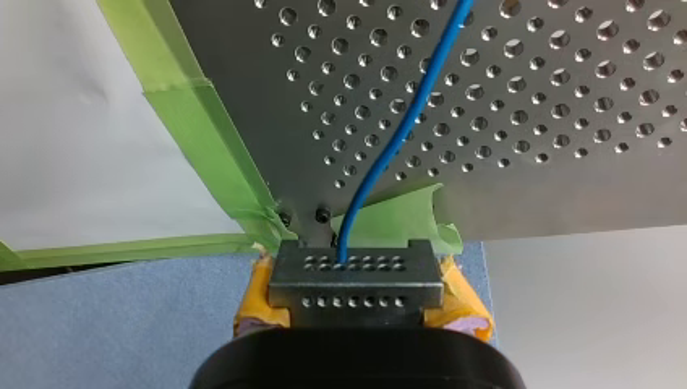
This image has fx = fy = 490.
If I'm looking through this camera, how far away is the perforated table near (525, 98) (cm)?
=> 25.1 cm
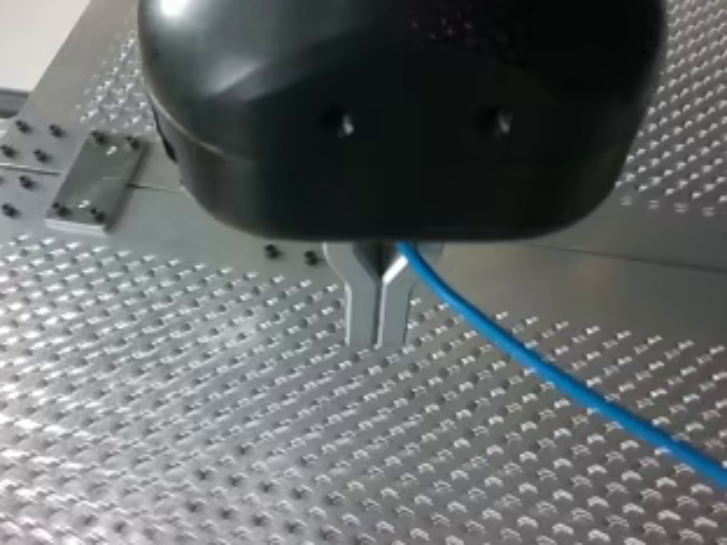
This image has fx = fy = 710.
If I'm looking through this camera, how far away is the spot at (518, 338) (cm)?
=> 48.4 cm
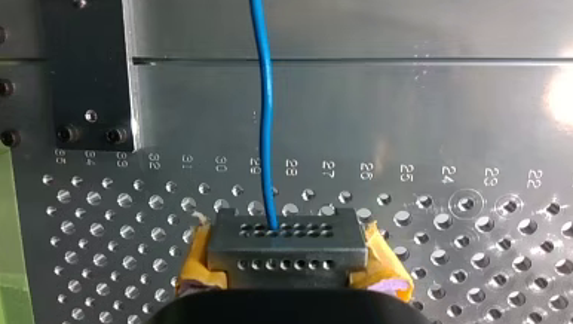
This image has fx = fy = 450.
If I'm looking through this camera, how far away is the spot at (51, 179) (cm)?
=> 27.1 cm
